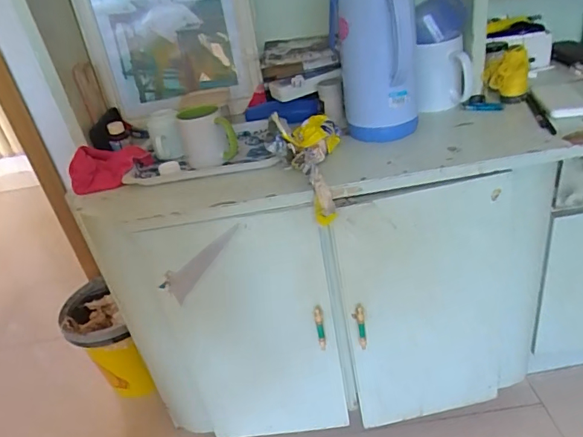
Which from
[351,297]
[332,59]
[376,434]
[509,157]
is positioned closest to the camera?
[509,157]

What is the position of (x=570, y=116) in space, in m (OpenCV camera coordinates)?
(0.467, -0.171, 0.790)

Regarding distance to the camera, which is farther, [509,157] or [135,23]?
[135,23]

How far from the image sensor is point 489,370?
961mm

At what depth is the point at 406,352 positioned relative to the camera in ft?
2.95

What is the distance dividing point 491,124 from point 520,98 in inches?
4.37

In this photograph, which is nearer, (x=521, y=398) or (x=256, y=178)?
(x=256, y=178)

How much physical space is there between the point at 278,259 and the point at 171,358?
0.33 metres

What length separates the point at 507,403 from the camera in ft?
3.63

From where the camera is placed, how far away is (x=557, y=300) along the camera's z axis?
104.5 centimetres

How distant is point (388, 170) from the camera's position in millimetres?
748

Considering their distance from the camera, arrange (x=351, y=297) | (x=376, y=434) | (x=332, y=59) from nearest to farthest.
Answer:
(x=351, y=297) → (x=332, y=59) → (x=376, y=434)

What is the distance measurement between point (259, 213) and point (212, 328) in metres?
0.26

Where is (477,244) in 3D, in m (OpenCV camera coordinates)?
(0.315, 0.044, 0.797)

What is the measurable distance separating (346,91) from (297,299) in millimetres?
403

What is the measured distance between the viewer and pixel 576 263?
0.99 meters

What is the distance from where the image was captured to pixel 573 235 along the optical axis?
0.94 meters

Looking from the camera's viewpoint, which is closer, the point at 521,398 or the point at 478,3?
the point at 478,3

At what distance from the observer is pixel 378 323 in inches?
33.98

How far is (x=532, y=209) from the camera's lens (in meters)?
0.78

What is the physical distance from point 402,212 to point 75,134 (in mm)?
618

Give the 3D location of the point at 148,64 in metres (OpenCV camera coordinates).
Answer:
(-0.316, -0.340, 1.043)

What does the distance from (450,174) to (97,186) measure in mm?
625
